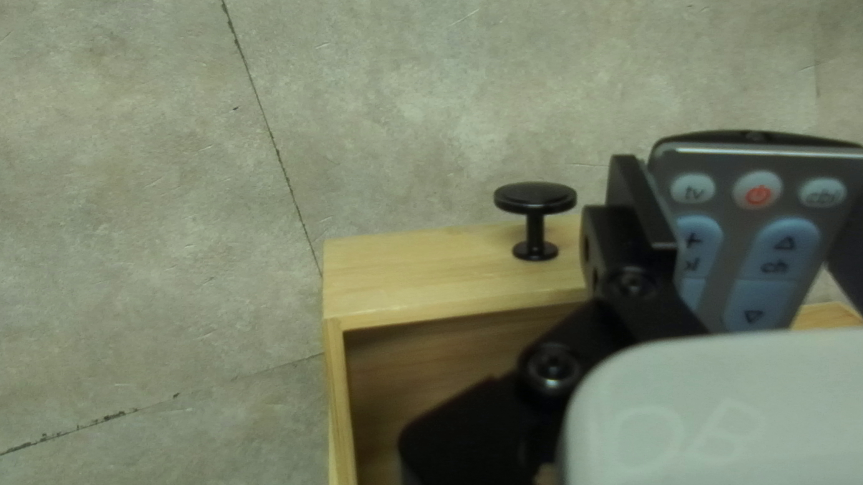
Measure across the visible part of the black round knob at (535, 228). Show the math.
Physical size: about 2.9 cm
Edges: (535, 182), (535, 260)
Size in pixels = 260 - 182 = 78 px
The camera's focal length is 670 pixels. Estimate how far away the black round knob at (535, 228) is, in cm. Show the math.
Depth = focal length * physical size / size in pixels = 670 * 2.9 / 78 = 24.9 cm
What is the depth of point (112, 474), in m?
0.370
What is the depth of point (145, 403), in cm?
36.2
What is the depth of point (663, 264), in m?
0.119
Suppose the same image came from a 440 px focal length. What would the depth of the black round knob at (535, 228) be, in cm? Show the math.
Depth = focal length * physical size / size in pixels = 440 * 2.9 / 78 = 16.4 cm
